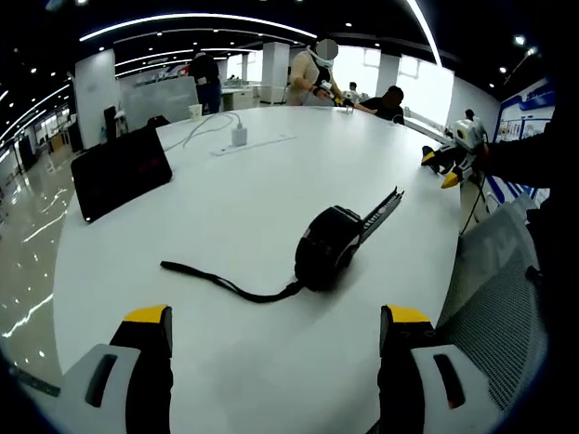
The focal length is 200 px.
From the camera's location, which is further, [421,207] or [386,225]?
[421,207]

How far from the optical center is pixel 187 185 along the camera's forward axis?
0.373 meters

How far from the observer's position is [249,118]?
882 mm

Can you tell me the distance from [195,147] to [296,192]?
0.388 metres

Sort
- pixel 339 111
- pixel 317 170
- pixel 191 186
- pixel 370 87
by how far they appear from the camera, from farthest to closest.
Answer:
pixel 370 87
pixel 339 111
pixel 317 170
pixel 191 186

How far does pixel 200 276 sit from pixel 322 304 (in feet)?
0.495

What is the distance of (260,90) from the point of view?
16.834 feet

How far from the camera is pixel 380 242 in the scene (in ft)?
0.983

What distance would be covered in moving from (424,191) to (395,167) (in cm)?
14.2

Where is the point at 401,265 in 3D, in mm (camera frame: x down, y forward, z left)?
(74, 264, -173)

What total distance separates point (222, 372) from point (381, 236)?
303 millimetres

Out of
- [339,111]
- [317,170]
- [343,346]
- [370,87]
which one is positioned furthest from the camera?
[370,87]

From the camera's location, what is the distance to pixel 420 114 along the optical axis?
3430 millimetres

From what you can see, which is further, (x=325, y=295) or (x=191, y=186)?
(x=191, y=186)

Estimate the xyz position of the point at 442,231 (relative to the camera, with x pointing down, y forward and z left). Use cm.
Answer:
(3.2, 33.7, -33.8)

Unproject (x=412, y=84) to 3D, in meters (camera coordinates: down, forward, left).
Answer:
(-3.146, 3.191, -2.940)

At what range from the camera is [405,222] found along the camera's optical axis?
347 mm

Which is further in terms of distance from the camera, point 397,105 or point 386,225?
point 397,105

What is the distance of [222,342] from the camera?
0.534 ft

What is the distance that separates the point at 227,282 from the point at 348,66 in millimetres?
6150

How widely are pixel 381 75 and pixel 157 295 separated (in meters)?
5.658

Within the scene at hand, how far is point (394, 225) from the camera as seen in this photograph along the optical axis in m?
0.336

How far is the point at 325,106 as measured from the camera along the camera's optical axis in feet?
5.086
